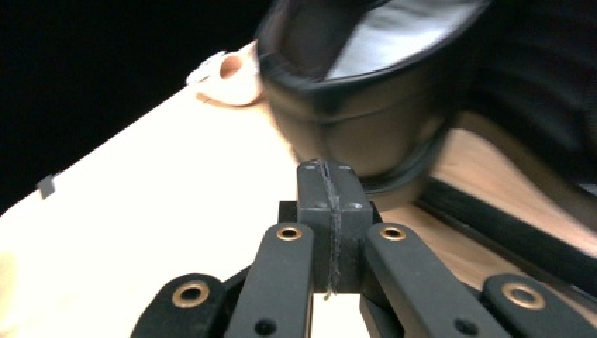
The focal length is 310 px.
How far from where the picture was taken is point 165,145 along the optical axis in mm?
410

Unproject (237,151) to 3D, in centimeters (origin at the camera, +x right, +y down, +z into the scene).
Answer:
(-7.2, -2.1, 36.4)

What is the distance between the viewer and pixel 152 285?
0.919 feet

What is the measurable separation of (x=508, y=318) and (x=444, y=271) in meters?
0.012

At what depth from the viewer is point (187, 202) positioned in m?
0.333

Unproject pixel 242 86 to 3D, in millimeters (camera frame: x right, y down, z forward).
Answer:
(-70, -104, 388)

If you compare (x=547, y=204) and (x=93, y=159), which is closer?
(x=547, y=204)

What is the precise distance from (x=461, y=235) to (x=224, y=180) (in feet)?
0.769

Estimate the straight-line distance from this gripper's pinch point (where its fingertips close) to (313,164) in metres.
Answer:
0.012

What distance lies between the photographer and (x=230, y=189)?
0.328 m

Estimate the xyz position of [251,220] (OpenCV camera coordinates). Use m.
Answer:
(-0.045, 0.050, 0.295)

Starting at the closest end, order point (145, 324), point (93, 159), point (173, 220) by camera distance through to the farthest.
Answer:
point (145, 324) < point (173, 220) < point (93, 159)

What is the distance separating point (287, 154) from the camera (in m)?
0.338

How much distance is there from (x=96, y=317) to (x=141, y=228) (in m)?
0.089

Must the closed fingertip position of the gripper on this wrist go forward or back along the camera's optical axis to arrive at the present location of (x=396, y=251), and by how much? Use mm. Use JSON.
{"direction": "back", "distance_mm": 46}

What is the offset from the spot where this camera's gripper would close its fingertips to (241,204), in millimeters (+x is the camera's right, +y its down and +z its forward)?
(-66, 30, 199)

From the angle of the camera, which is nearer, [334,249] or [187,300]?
[187,300]

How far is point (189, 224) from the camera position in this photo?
31.3 cm

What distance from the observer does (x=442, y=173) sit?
271 mm

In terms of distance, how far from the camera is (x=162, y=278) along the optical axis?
282 mm

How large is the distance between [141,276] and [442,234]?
10.69 inches

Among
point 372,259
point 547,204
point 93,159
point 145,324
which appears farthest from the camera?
point 93,159

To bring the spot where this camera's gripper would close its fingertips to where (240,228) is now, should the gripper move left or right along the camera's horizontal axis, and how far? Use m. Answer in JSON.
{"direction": "left", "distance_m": 0.064}

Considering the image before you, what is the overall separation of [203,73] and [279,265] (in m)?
0.415

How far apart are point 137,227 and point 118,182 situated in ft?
0.303

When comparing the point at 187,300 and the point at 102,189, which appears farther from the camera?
the point at 102,189

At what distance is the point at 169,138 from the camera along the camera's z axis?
0.419 metres
